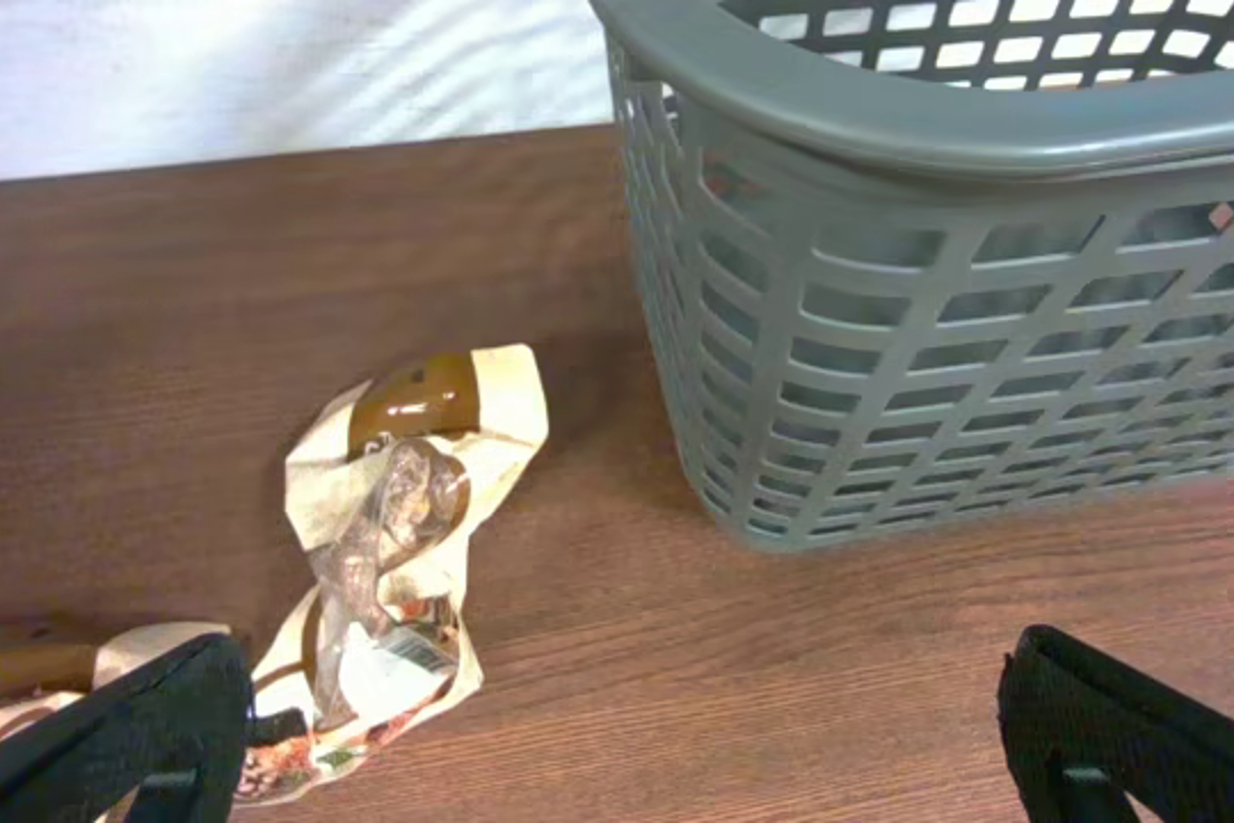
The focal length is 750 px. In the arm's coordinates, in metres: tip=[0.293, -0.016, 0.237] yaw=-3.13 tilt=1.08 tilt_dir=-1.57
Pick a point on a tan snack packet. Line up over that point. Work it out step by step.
Tan snack packet: pixel (410, 456)
Going straight down, the gripper lands: below the picture
Gap right in the picture ~ -0.101 m
Gap up in the picture ~ 0.150 m
Picture right, in the arm's axes = (cos(yaw), sin(yaw)) = (cos(-3.13), sin(-3.13)) = (-1.000, -0.012)
Picture up, in the arm's axes = (-sin(yaw), cos(yaw)) = (0.012, -1.000)
Move = gap right * picture right + gap up * picture up = -0.101 * (-1.000, -0.012) + 0.150 * (0.012, -1.000) = (0.103, -0.149) m
Goal = tip + move = (0.293, -0.016) + (0.103, -0.149) = (0.396, -0.165) m
Distance to move = sqrt(0.103**2 + (-0.149)**2) = 0.181 m
Lined up before the move (within 0.02 m)? 0.181 >= 0.02, so no
